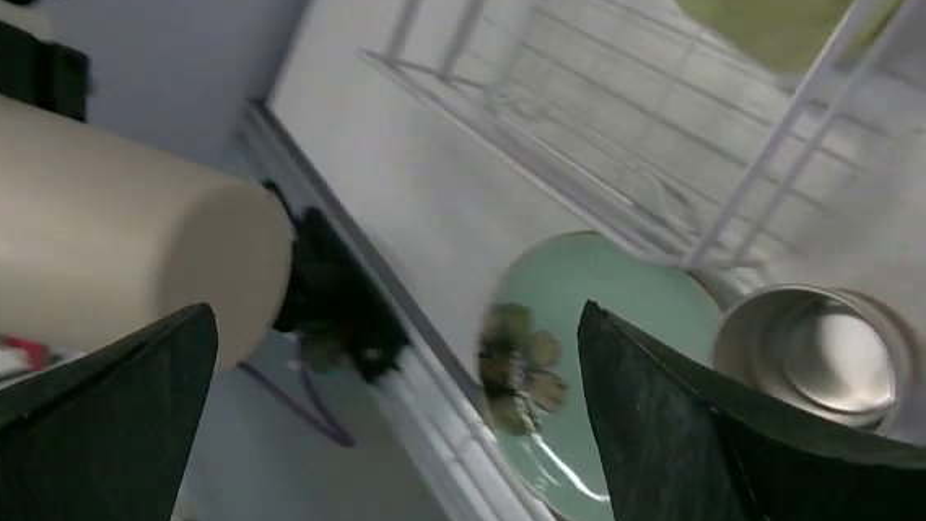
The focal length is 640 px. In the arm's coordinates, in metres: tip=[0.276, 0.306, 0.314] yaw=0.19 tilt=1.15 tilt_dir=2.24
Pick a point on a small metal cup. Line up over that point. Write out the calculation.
Small metal cup: at (816, 347)
Going straight down, the gripper lands at: (749, 297)
Error right in the image ≈ 0.009 m
Error up in the image ≈ -0.027 m
Image right, in the arm's axes = (cos(yaw), sin(yaw)) = (cos(0.19), sin(0.19)) = (0.982, 0.189)
Image up, in the arm's axes = (-sin(yaw), cos(yaw)) = (-0.189, 0.982)
Move = error right × image right + error up × image up = 0.009 × (0.982, 0.189) + (-0.027) × (-0.189, 0.982) = (0.014, -0.025) m
Goal = tip + move = (0.276, 0.306) + (0.014, -0.025) = (0.290, 0.281) m
Length of the move = √(0.014² + (-0.025)²) = 0.029 m
Lined up before moving (within 0.02 m)? 0.029 ≥ 0.02, so no
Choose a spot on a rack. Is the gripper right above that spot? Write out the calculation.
Rack: at (703, 160)
Going straight down, the gripper lands at: (749, 297)
Error right in the image ≈ -0.051 m
Error up in the image ≈ 0.082 m
Image right, in the arm's axes = (cos(yaw), sin(yaw)) = (cos(0.19), sin(0.19)) = (0.982, 0.189)
Image up, in the arm's axes = (-sin(yaw), cos(yaw)) = (-0.189, 0.982)
Move = error right × image right + error up × image up = -0.051 × (0.982, 0.189) + 0.082 × (-0.189, 0.982) = (-0.066, 0.071) m
Goal = tip + move = (0.276, 0.306) + (-0.066, 0.071) = (0.210, 0.377) m
Length of the move = √((-0.066)² + 0.071²) = 0.097 m
Lined up (within 0.02 m)? 0.097 ≥ 0.02, so no
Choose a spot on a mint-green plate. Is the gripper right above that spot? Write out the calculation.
Mint-green plate: at (576, 269)
Going straight down, the gripper lands at: (749, 297)
Error right in the image ≈ -0.135 m
Error up in the image ≈ 0.016 m
Image right, in the arm's axes = (cos(yaw), sin(yaw)) = (cos(0.19), sin(0.19)) = (0.982, 0.189)
Image up, in the arm's axes = (-sin(yaw), cos(yaw)) = (-0.189, 0.982)
Move = error right × image right + error up × image up = -0.135 × (0.982, 0.189) + 0.016 × (-0.189, 0.982) = (-0.136, -0.010) m
Goal = tip + move = (0.276, 0.306) + (-0.136, -0.010) = (0.140, 0.296) m
Length of the move = √((-0.136)² + (-0.010)²) = 0.136 m
Lined up (within 0.02 m)? 0.136 ≥ 0.02, so no
